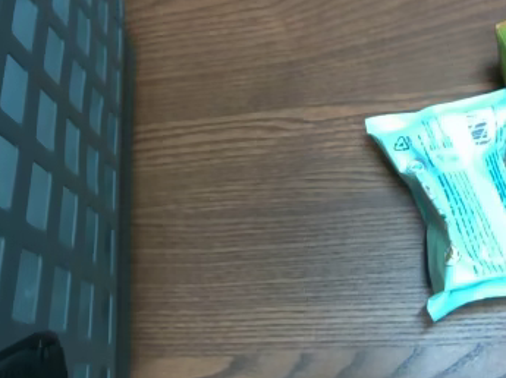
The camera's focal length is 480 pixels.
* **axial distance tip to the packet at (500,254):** 12.7 centimeters
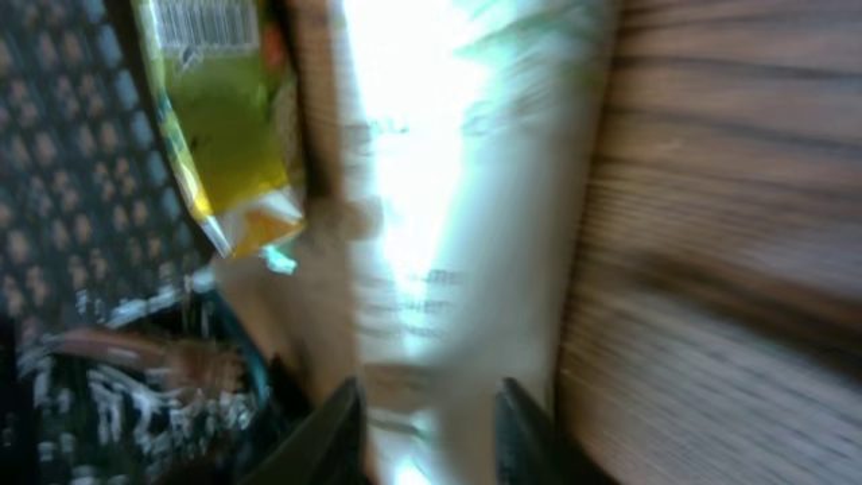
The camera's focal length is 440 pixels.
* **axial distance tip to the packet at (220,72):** 11.7 centimeters
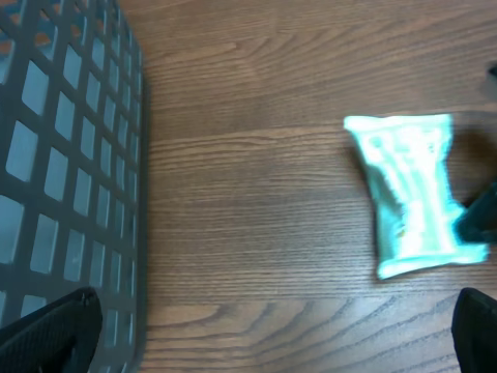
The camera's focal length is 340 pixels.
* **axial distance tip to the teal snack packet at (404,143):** 18.2 centimeters
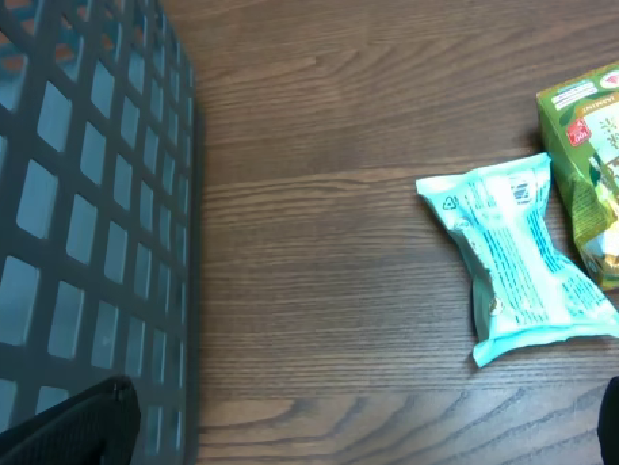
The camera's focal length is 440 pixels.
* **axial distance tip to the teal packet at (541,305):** 12.8 centimeters
